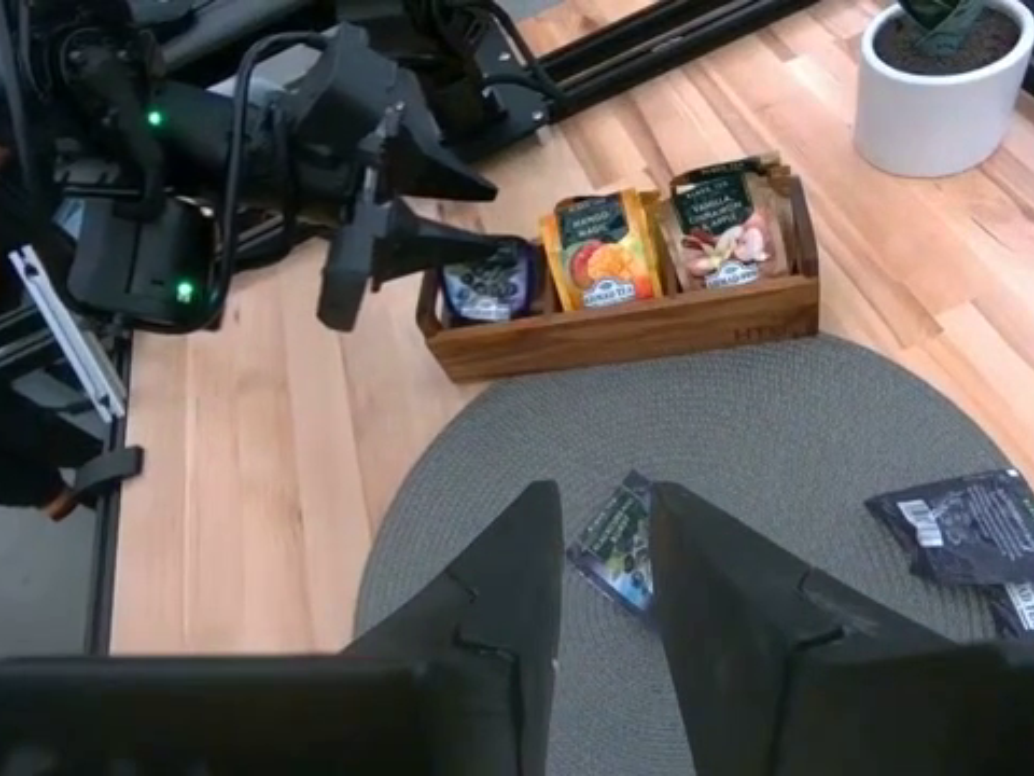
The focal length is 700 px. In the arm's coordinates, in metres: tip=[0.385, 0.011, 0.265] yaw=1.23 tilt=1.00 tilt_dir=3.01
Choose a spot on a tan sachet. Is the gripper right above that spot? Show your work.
Tan sachet: at (724, 216)
Where the gripper would land: (746, 752)
Gap right in the image ≈ 0.037 m (as if seen from straight overhead; perspective puts the point's pixel left of the landing spot)
Gap up in the image ≈ 0.270 m
Image right, in the arm's axes = (cos(yaw), sin(yaw)) = (cos(1.23), sin(1.23)) = (0.334, 0.942)
Image up, in the arm's axes = (-sin(yaw), cos(yaw)) = (-0.942, 0.334)
Move = gap right × image right + gap up × image up = 0.037 × (0.334, 0.942) + 0.270 × (-0.942, 0.334) = (-0.242, 0.125) m
Target = tip + move = (0.385, 0.011) + (-0.242, 0.125) = (0.143, 0.136) m
Length of the move = √((-0.242)² + 0.125²) = 0.272 m
Lined up (within 0.02 m)? 0.272 ≥ 0.02, so no
